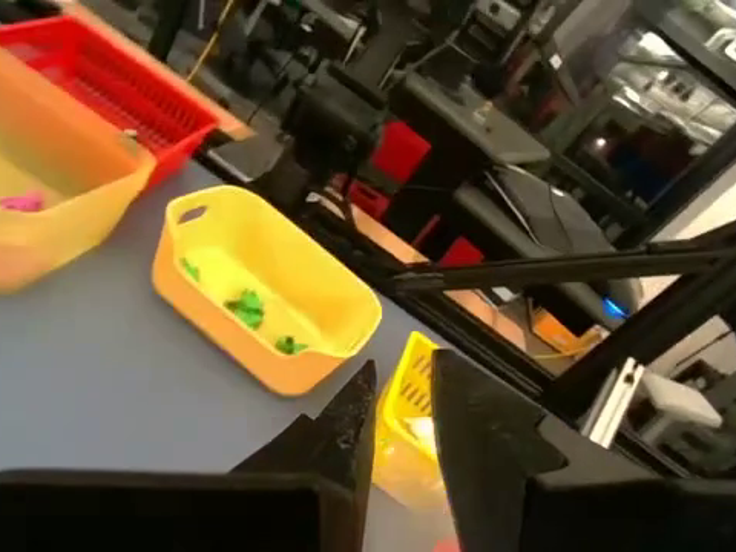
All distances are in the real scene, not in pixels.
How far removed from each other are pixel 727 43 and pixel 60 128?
3.758 metres

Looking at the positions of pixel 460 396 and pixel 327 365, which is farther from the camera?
pixel 327 365

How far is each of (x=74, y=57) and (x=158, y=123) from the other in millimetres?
86

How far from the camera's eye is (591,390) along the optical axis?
1.668 ft

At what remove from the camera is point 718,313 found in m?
0.449

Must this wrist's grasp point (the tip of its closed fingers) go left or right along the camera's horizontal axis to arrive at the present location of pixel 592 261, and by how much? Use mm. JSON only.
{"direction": "right", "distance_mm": 201}

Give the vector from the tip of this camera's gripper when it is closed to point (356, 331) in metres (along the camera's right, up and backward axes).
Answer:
(-0.015, -0.021, -0.259)

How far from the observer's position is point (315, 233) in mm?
498

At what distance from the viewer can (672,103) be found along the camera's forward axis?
9.798 feet

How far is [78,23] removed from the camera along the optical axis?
407 millimetres

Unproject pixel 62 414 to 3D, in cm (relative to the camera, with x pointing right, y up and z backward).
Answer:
(-15.5, -7.0, -24.2)

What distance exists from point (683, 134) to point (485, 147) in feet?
9.493

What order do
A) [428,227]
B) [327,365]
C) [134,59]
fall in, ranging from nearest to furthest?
[327,365], [134,59], [428,227]

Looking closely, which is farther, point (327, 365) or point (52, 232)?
point (327, 365)

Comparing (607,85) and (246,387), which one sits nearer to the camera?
(246,387)

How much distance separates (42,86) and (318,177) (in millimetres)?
234

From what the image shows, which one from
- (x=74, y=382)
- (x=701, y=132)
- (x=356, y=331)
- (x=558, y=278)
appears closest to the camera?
(x=74, y=382)

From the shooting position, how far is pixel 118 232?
36.2 cm

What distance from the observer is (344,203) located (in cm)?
52.9

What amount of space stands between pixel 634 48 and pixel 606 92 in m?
0.267

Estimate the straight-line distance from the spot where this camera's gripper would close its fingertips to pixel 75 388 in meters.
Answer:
0.222

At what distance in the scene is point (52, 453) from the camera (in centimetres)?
22.7

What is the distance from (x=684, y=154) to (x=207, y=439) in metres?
3.527

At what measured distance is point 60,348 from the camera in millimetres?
267

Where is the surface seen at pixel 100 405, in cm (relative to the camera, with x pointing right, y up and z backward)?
(-14.3, -6.9, -25.8)

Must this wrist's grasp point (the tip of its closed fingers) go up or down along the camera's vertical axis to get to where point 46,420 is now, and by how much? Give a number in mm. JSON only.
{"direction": "down", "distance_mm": 51}

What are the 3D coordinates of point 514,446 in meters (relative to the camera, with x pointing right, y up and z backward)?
(0.019, -0.022, -0.064)
